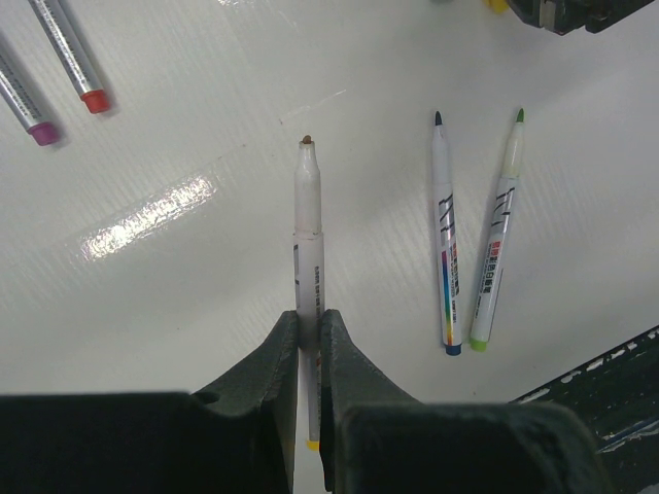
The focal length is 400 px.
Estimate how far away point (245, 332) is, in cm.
22.1
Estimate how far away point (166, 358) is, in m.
0.220
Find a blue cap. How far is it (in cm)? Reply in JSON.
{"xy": [454, 350], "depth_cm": 23.1}
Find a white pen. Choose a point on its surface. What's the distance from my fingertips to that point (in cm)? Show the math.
Where the fingertips would meet: pixel (312, 317), depth: about 14.8 cm
White pen: pixel (509, 182), depth: about 21.0 cm
Ahead = object depth - fingertip depth = 21.0 - 14.8 = 6.2 cm
Right of the fingertips: about 10.0 cm
Down from the fingertips: about -6.1 cm
Straight-line distance = sqrt(ahead^2 + right^2 + down^2) = sqrt(6.2^2 + 10.0^2 + (-6.1)^2) = 13.3 cm
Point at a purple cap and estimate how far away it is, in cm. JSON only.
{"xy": [44, 133], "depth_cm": 17.9}
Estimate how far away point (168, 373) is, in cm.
22.2
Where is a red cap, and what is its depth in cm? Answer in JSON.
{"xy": [97, 102], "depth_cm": 17.8}
